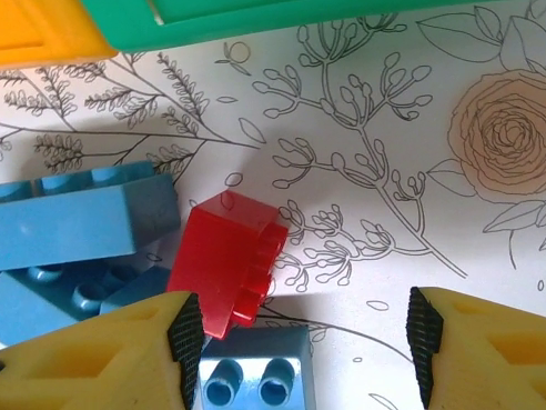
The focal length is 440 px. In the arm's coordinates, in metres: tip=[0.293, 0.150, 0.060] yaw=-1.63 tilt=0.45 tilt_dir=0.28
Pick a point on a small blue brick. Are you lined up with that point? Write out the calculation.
Small blue brick: pixel (36, 300)
Spot straight below the gripper: (326, 252)
Offset right in the image ~ -0.079 m
Offset up in the image ~ -0.008 m
Image right, in the arm's axes = (cos(yaw), sin(yaw)) = (cos(-1.63), sin(-1.63)) = (-0.059, -0.998)
Image up, in the arm's axes = (-sin(yaw), cos(yaw)) = (0.998, -0.059)
Move = offset right * image right + offset up * image up = -0.079 * (-0.059, -0.998) + (-0.008) * (0.998, -0.059) = (-0.003, 0.079) m
Goal = tip + move = (0.293, 0.150) + (-0.003, 0.079) = (0.290, 0.229) m
Length of the move = sqrt((-0.003)**2 + 0.079**2) = 0.079 m
Lined up (within 0.02 m)? 0.079 >= 0.02, so no
